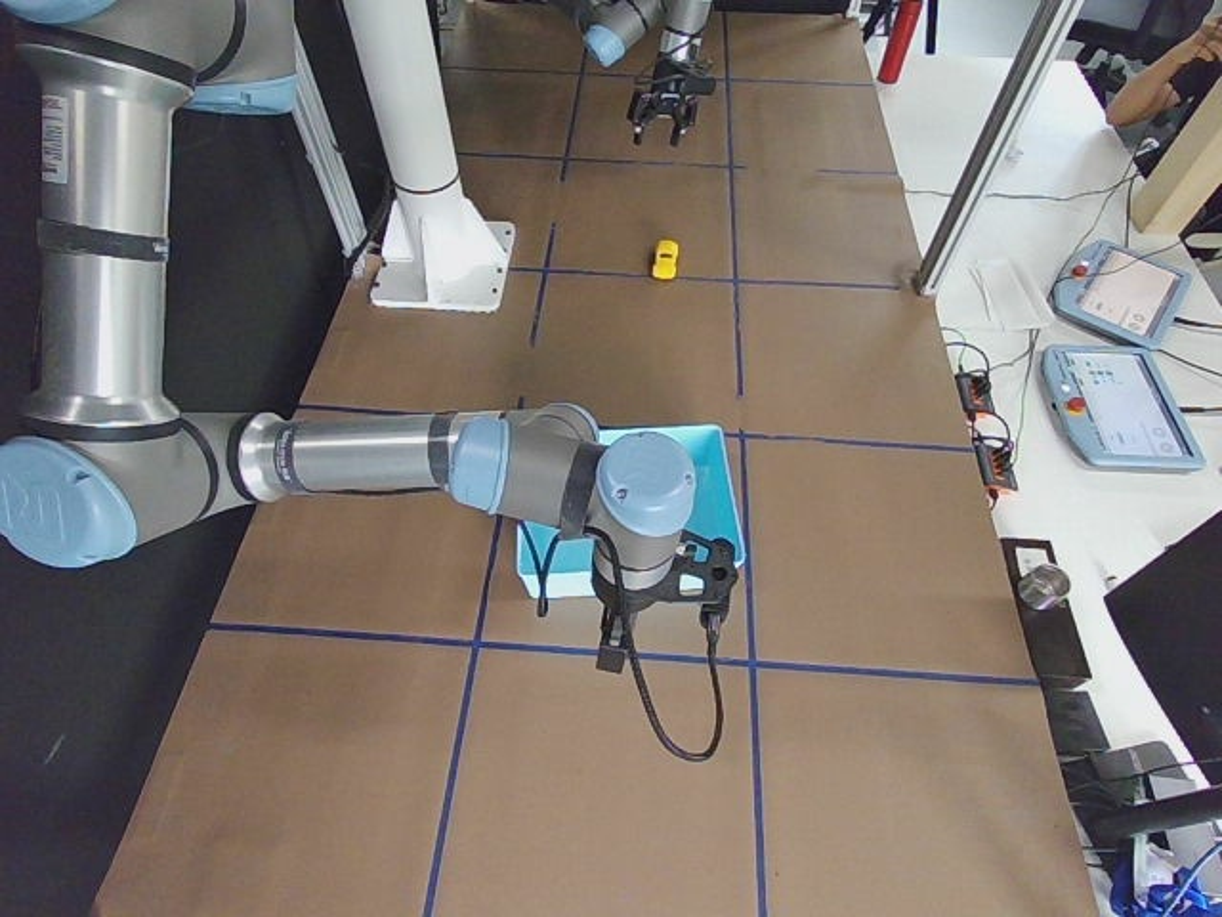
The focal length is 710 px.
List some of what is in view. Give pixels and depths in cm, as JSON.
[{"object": "yellow beetle toy car", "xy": [667, 251], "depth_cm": 146.4}, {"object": "aluminium frame post", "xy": [1049, 29], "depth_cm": 101.7}, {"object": "white pedestal column base", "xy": [438, 247], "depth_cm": 137.1}, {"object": "blue tape strip lengthwise", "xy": [732, 163], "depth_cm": 170.8}, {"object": "white paper sheet", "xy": [1011, 302], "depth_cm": 156.3}, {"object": "red fire extinguisher", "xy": [902, 33], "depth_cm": 201.2}]
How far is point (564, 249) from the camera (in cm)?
152.1
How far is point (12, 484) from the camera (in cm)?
56.9
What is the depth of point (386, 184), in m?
1.33
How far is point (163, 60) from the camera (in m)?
0.54
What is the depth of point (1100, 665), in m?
1.10
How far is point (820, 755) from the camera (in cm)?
93.6
